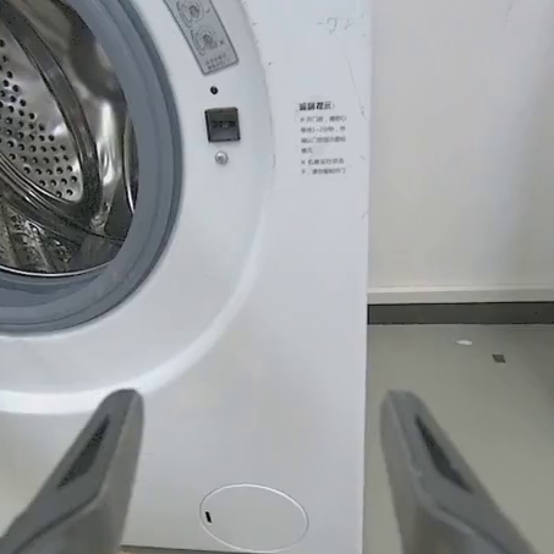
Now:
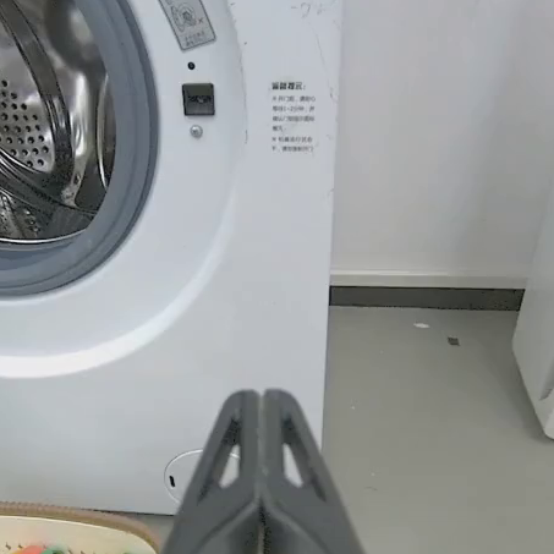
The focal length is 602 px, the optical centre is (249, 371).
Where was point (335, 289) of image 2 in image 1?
[373, 308]
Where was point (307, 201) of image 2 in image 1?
[341, 224]
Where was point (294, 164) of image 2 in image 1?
[325, 186]
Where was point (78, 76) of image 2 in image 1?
[104, 105]
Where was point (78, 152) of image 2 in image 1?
[106, 180]
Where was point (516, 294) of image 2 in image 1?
out of view
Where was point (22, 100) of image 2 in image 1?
[49, 132]
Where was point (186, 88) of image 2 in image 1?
[209, 114]
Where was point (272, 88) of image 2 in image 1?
[299, 109]
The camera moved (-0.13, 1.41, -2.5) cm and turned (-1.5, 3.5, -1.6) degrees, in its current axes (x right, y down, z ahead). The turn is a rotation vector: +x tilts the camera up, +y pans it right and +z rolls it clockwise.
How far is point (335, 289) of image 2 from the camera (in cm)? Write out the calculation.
In image 1: (373, 308)
Lens distortion: small
Without the rotation = (373, 308) rotated by (1.5, -3.5, 1.6) degrees = (337, 296)
Parallax in y = 296 - 289 = 7 px, too small to triangulate
Depth ~ 107.2 cm
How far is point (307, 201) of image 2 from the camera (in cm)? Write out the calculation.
In image 1: (341, 224)
Lens distortion: small
Without the rotation = (341, 224) rotated by (1.5, -3.5, 1.6) degrees = (308, 211)
Parallax in y = 211 - 201 = 10 px
Pixels from centre = 211 - 371 = -160 px
Depth = (focal length * move down - pixels from centre * move ahead) / parallax = (602 * 1.41 - (-160) * (-2.5)) / 10 = (848.82 - 400) / 10 = 448.82 / 10 = 44.9 cm
